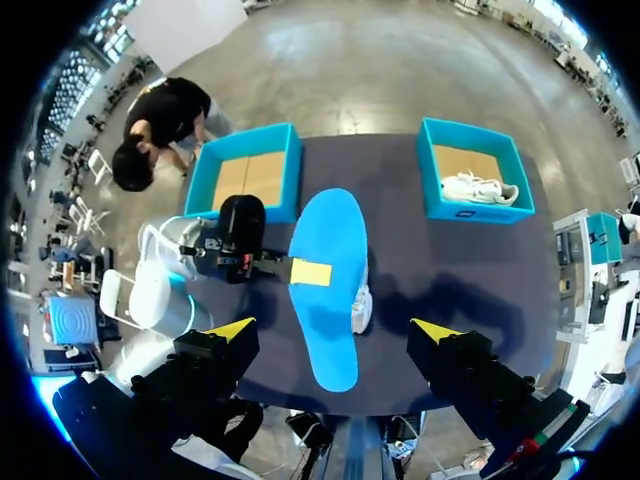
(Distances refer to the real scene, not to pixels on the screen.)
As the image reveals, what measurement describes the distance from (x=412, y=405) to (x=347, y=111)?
2126 millimetres

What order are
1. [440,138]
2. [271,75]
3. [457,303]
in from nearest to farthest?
[457,303], [440,138], [271,75]

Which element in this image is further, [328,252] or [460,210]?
[460,210]

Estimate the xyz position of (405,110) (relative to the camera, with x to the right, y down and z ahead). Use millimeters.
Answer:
(676, -1283, 1613)

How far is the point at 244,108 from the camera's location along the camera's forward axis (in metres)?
1.853

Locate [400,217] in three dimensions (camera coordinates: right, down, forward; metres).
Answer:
(0.205, -0.088, 0.625)

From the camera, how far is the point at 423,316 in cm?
56.3

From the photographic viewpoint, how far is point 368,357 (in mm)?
562

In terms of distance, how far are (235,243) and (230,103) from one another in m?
2.702

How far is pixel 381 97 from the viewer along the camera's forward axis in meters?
1.672

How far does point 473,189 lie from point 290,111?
1889 millimetres

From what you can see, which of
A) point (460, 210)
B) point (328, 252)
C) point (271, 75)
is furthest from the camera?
point (271, 75)

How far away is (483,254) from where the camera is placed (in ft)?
1.861

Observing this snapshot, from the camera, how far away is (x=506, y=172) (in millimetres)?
561

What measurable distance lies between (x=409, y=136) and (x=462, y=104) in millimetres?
1809

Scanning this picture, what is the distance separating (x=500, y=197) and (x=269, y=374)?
0.947 meters

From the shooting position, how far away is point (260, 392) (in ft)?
1.892

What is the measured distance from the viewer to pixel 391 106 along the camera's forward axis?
163.8 cm

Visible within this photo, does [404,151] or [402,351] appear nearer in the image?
[402,351]

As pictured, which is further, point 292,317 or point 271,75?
point 271,75

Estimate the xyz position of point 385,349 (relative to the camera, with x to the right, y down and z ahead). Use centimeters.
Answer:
(15.3, 30.8, 55.9)

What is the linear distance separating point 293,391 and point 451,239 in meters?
0.711

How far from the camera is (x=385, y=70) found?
175.8 centimetres
